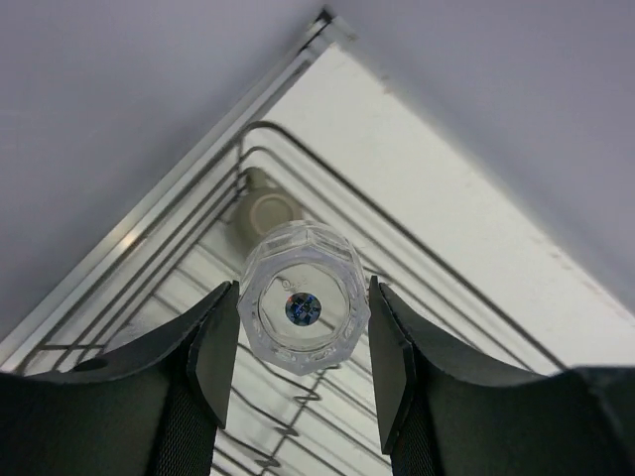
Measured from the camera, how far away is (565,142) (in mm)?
451

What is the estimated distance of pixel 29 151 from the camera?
19.2 cm

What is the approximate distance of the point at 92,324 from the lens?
0.33 metres

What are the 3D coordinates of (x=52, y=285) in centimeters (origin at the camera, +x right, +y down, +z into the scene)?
(-23.4, 3.8, 33.0)

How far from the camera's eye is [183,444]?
8.4 cm

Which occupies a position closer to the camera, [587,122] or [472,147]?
[587,122]

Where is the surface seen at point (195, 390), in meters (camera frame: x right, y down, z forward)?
(-0.031, 0.036, 0.093)

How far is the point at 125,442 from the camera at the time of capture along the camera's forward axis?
0.06 m

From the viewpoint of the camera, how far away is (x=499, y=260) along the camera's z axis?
505 mm

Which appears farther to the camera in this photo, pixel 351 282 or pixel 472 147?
pixel 472 147

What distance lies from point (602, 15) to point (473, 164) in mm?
220

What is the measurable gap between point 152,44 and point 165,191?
18.7 centimetres

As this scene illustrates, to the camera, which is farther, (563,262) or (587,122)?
(563,262)

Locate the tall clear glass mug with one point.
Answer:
[302, 297]

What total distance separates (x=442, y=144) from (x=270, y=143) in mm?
234

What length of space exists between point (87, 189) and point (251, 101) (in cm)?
21.8

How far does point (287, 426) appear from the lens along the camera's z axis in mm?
368

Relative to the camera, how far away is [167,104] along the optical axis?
0.29 meters
